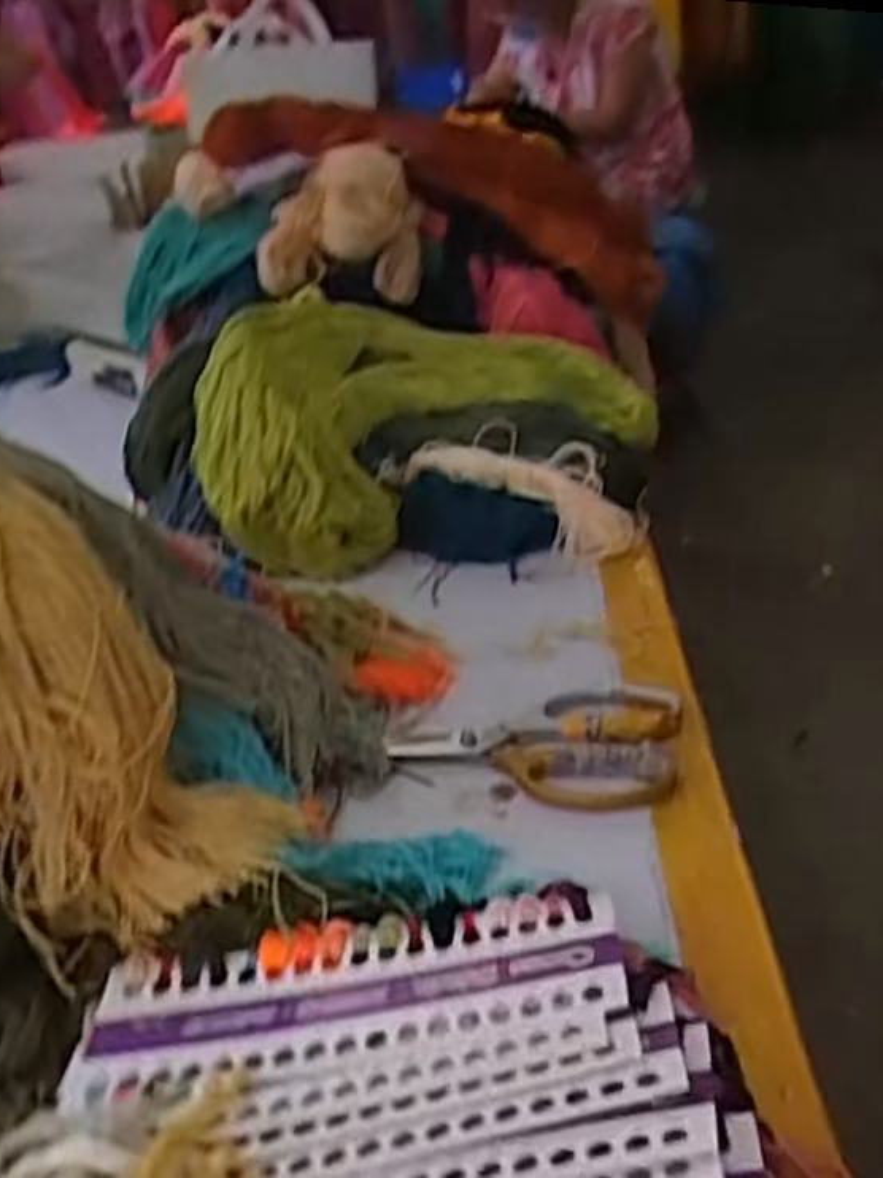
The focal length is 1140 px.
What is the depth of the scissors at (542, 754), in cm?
70.6
